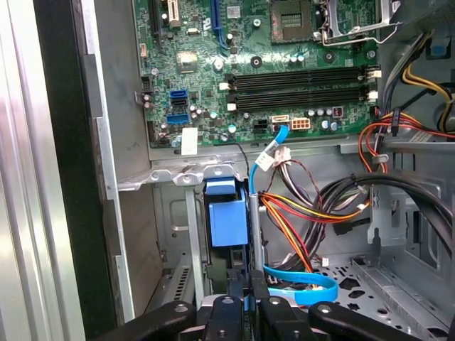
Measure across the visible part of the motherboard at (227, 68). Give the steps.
True size: about 24.7 cm
Edge pixels: (140, 74), (376, 59)
Size in the image = sqrt((376 - 140)^2 + (74 - 59)^2) = 236 px
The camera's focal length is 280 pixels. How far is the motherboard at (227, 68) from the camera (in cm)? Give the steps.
Depth = focal length * true size / size in the image = 280 * 24.7 / 236 = 29.3 cm
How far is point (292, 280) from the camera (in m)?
0.216
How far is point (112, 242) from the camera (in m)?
0.156
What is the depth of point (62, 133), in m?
0.143
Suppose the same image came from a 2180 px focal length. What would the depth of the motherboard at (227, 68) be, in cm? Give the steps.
Depth = focal length * true size / size in the image = 2180 * 24.7 / 236 = 228.2 cm
